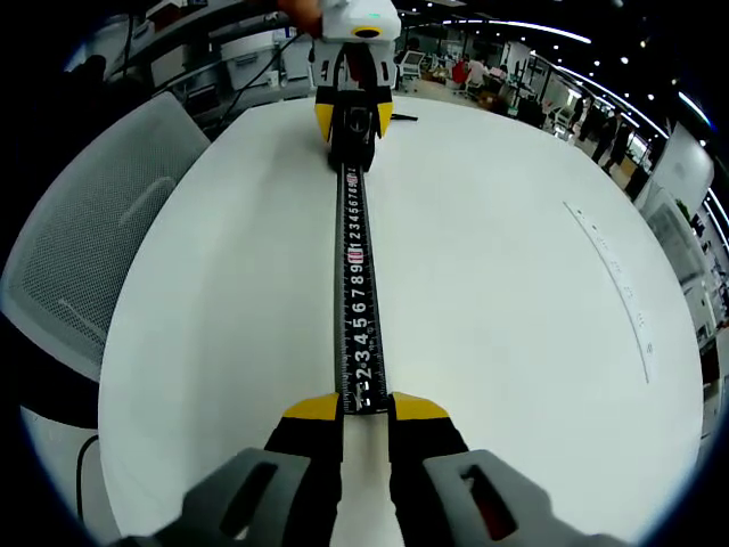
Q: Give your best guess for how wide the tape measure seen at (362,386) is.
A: 1.0 in.
